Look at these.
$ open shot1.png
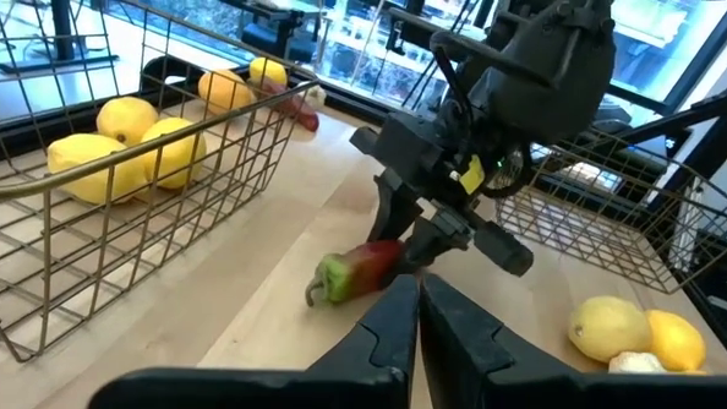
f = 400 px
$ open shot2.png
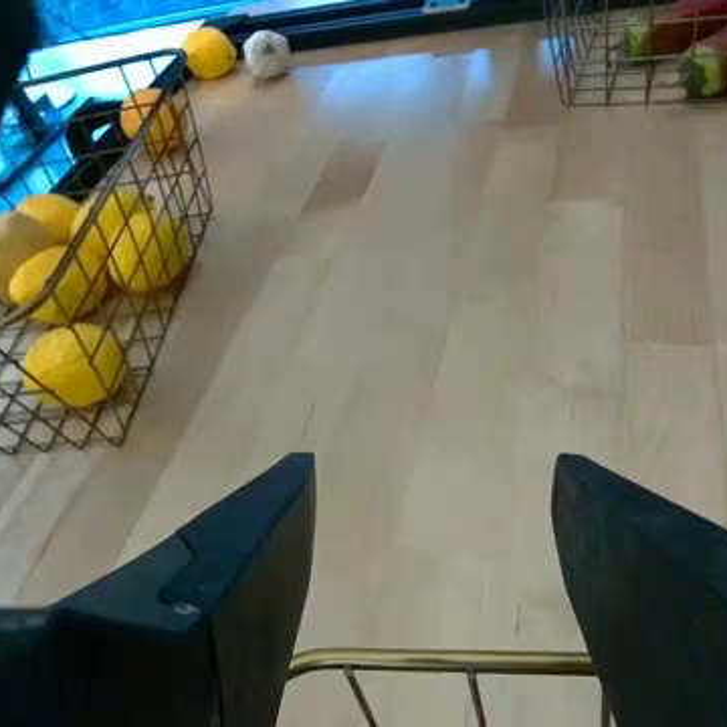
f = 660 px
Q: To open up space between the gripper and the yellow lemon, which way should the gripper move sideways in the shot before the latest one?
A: right
